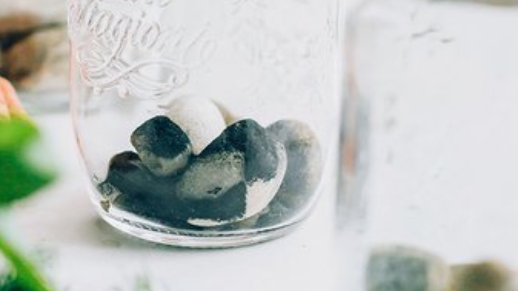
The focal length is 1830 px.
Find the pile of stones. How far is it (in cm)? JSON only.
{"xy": [214, 168], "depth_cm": 63.2}
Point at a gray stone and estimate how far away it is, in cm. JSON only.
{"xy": [234, 174], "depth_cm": 63.3}
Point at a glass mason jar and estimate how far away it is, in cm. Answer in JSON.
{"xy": [205, 25], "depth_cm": 67.2}
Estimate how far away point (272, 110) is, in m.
0.66
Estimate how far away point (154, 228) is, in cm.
64.6
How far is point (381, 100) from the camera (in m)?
0.57
